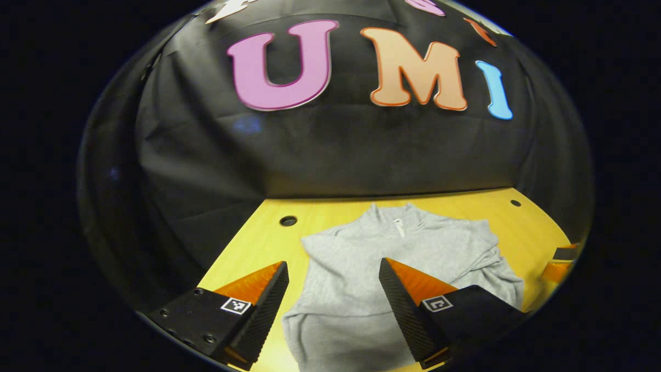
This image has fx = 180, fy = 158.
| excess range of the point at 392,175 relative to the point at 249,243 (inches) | 5.2 |
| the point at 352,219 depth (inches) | 17.8 |
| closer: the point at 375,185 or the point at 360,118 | point at 360,118 |
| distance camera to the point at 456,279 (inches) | 8.1 |
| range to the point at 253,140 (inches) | 18.0 |
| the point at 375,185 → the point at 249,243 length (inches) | 16.0 |
